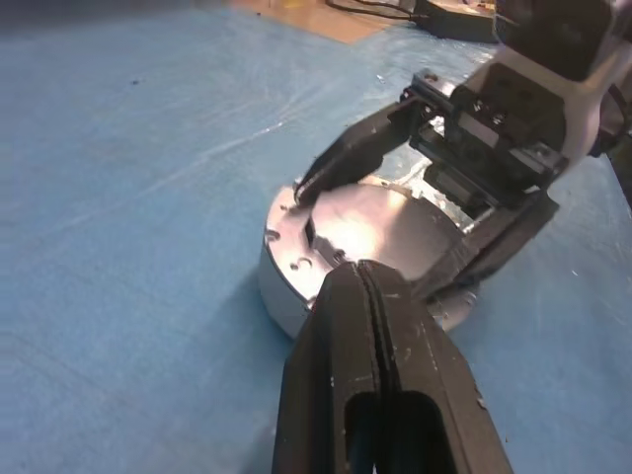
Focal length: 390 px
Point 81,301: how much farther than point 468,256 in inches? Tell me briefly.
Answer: 1.0 inches more distance.
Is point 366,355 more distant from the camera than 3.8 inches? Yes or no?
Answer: No
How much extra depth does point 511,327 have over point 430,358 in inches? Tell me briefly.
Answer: Estimated 5.5 inches.
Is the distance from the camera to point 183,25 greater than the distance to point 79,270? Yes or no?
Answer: Yes
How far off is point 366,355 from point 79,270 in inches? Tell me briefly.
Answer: 6.2 inches or so.
